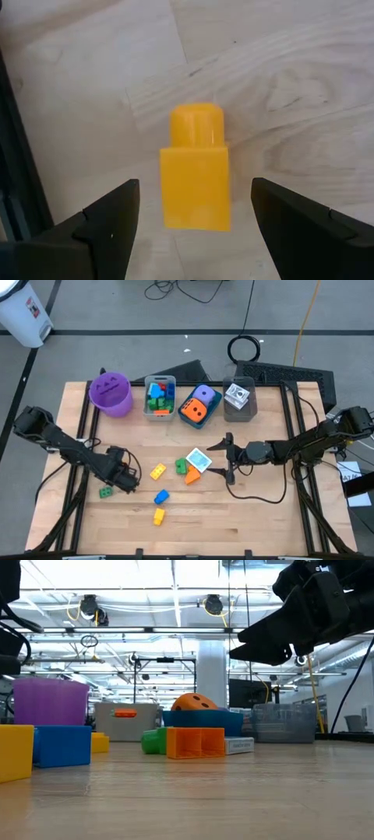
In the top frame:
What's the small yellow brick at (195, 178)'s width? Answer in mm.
Probably around 33 millimetres.
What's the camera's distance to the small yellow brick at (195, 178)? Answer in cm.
I'd say 12.0 centimetres.
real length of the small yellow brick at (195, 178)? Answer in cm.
It measures roughly 6.3 centimetres.
